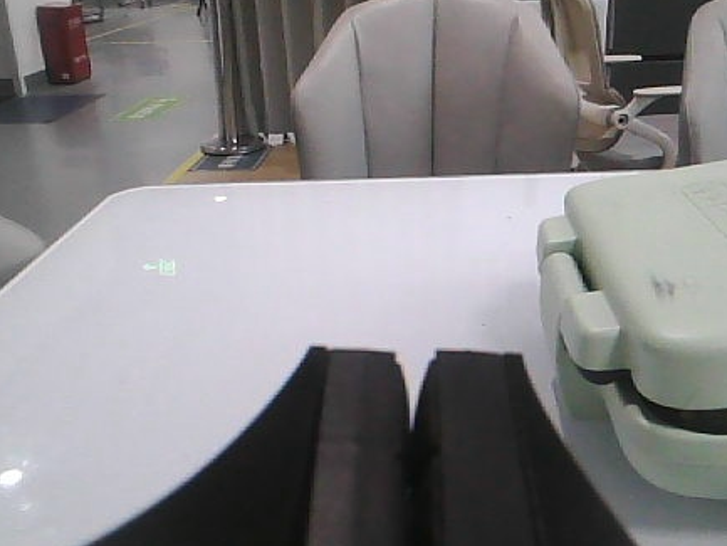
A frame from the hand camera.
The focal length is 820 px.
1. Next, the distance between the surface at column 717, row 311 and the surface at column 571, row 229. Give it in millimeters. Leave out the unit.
164
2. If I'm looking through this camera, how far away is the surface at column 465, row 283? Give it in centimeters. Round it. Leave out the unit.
66
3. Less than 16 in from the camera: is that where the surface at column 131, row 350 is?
no
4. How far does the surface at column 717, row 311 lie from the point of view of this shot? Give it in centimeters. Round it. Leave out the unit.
35
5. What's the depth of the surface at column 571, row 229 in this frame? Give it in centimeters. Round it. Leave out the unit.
51
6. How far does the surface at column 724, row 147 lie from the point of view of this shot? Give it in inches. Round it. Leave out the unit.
50
